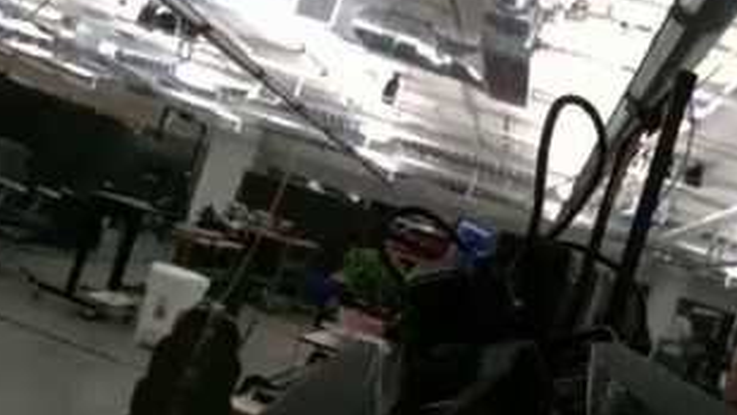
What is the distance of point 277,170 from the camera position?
591.3 cm

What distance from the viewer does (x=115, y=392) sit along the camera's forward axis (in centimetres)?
432.4

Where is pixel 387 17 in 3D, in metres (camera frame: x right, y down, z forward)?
(0.147, -1.332, 5.518)

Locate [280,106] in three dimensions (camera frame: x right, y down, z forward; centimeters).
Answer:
(-65.6, -76.3, 597.7)

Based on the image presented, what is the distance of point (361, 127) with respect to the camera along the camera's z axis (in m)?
5.86

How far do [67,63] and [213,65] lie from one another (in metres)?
1.07

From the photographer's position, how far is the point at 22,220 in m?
5.84

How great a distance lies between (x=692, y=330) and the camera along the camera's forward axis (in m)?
5.27

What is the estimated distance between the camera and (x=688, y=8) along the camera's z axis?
2.66 meters

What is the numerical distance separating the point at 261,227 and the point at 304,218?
327 millimetres

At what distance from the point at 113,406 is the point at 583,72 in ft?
11.44

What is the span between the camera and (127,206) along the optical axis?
19.476 feet

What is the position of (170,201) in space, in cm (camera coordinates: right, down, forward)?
(-147.3, -3.8, 593.4)

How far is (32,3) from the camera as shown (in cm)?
581.6

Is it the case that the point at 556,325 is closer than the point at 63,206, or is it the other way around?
the point at 556,325

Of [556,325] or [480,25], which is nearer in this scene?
[556,325]

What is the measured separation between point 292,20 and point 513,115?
68.09 inches

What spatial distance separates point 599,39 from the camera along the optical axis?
15.084 feet

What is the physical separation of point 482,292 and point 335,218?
5283 millimetres

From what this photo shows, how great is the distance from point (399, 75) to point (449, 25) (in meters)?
0.58
